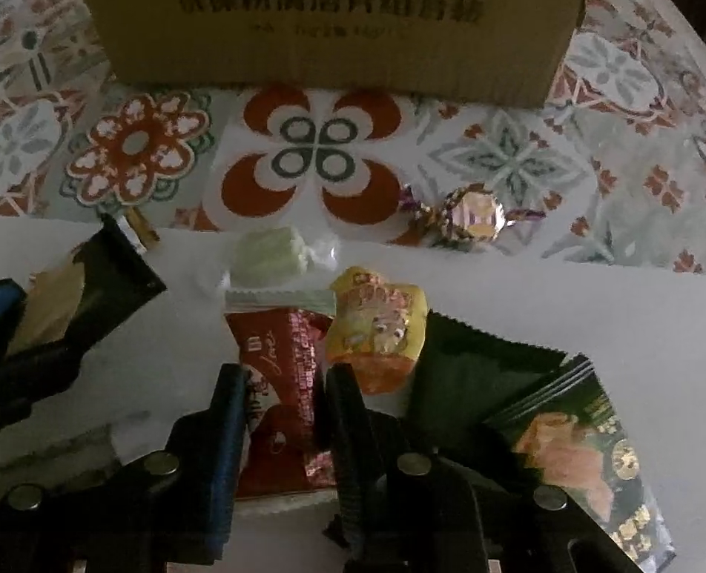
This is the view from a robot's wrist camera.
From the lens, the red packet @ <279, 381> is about 11.2 centimetres away.
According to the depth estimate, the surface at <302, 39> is 18.4 centimetres from the camera.
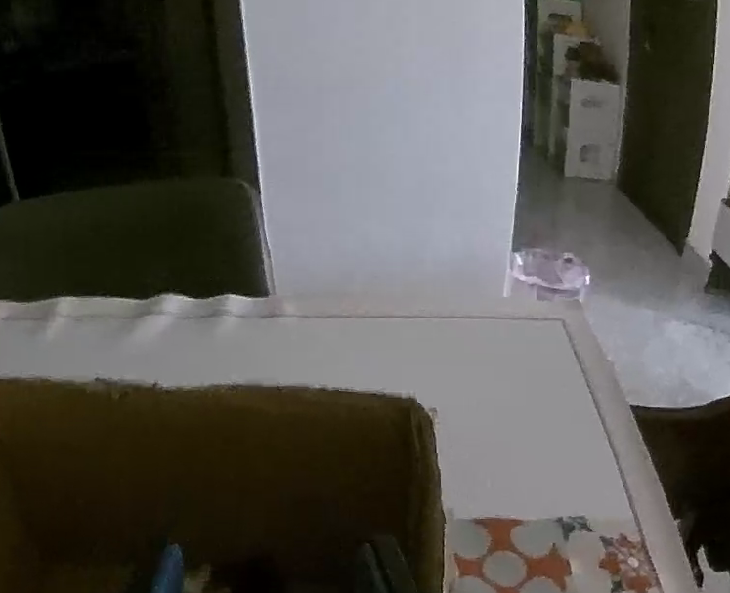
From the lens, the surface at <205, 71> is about 134.8 centimetres away.
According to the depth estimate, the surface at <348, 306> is 62.4 centimetres from the camera.
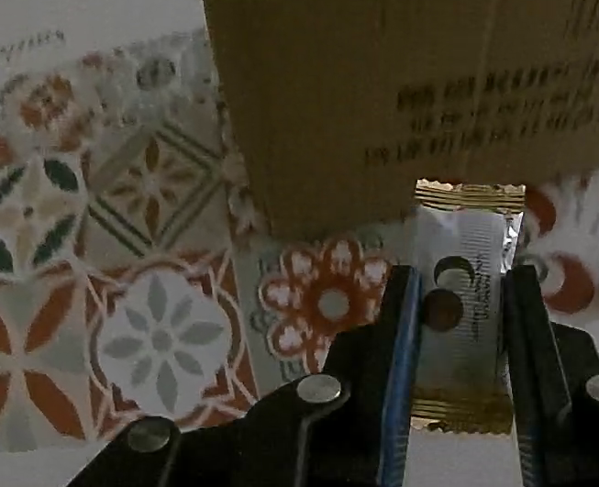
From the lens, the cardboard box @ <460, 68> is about 20.5 centimetres away.
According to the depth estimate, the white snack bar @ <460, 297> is 11.9 centimetres from the camera.
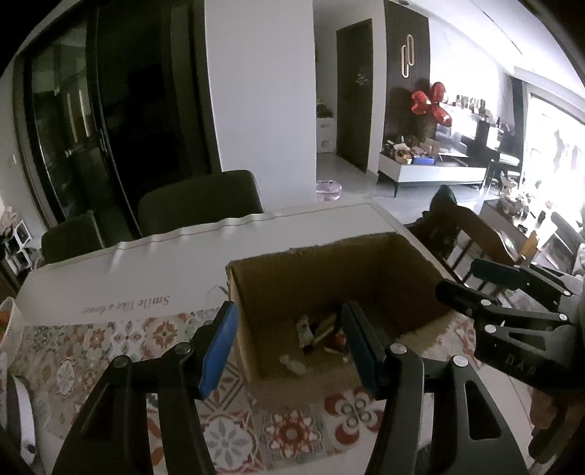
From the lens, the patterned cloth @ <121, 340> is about 31.5 centimetres away.
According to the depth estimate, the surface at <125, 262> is 48.8 centimetres from the camera.
